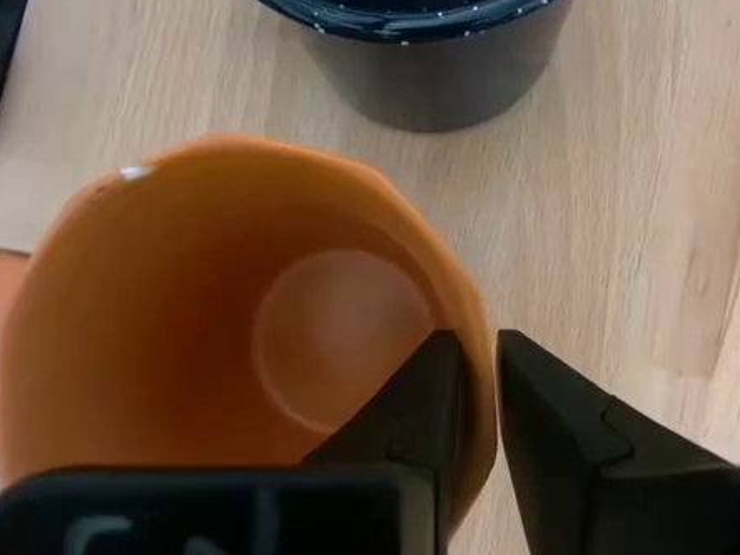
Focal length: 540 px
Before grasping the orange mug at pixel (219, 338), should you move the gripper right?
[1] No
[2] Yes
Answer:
1
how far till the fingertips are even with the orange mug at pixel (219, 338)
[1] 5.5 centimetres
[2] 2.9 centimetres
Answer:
2
